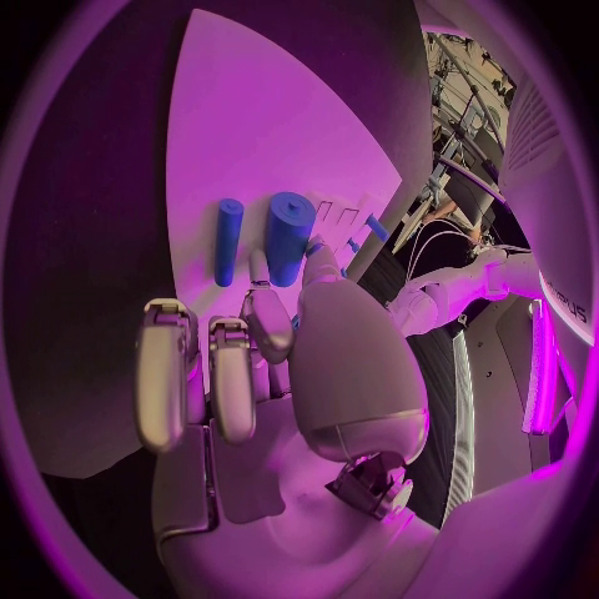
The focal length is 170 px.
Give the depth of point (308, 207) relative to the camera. approximately 0.111 m
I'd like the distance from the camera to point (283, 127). approximately 0.080 m
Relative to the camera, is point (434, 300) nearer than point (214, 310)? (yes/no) no
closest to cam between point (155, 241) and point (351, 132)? point (155, 241)
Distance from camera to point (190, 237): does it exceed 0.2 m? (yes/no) no
